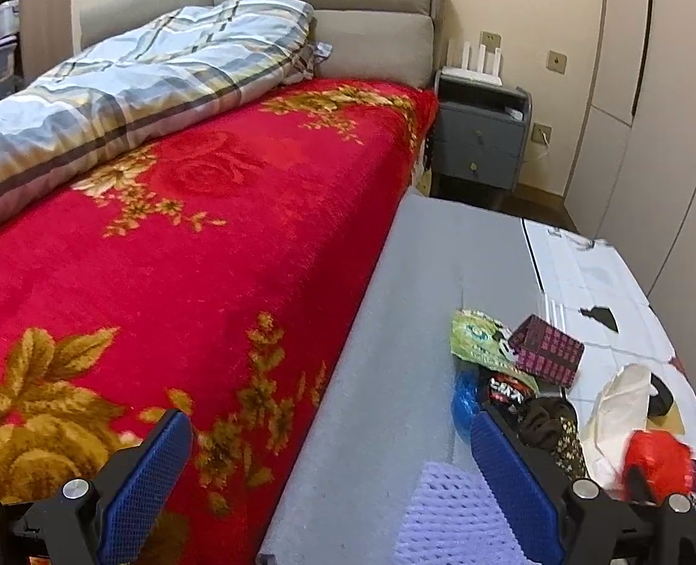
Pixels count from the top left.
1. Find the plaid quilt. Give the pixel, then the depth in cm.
(86,91), 41.0 centimeters
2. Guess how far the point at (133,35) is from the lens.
100.9 centimeters.
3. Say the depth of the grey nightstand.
118.0 centimeters.
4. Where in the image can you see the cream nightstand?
Cream nightstand not found.
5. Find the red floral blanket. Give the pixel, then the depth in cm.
(136,288), 23.4 centimeters
